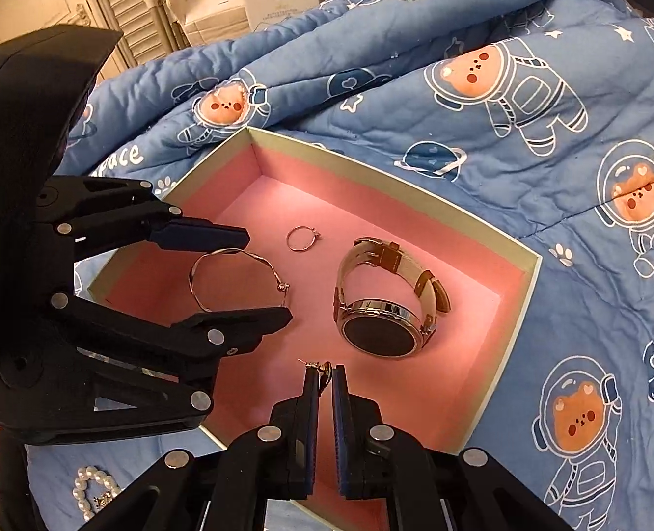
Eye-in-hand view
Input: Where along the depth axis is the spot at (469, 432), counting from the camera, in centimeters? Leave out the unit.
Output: 8.8
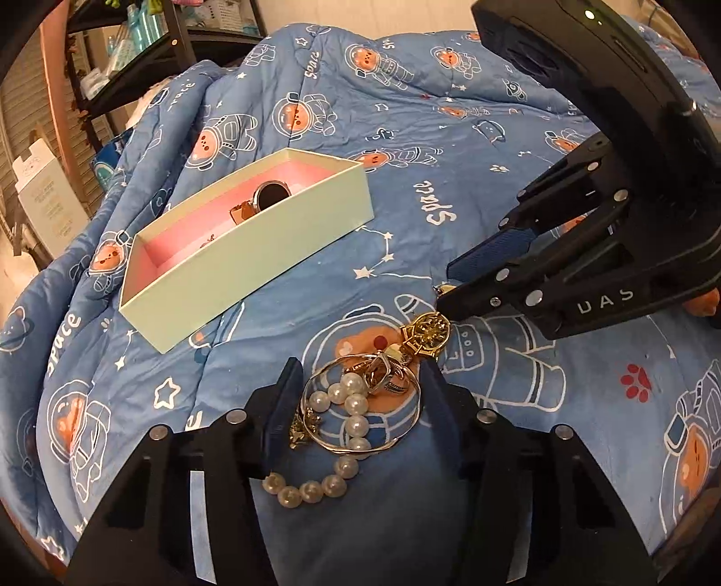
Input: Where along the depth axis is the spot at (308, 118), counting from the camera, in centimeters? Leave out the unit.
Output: 36.1
